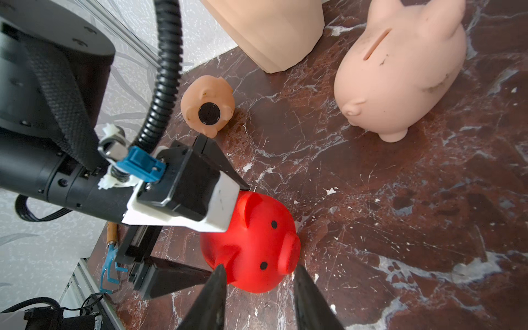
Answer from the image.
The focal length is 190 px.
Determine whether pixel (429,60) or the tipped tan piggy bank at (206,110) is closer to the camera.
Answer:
pixel (429,60)
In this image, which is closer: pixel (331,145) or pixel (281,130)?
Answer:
pixel (331,145)
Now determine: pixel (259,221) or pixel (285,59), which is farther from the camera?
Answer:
pixel (285,59)
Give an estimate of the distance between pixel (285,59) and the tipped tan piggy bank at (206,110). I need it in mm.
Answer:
182
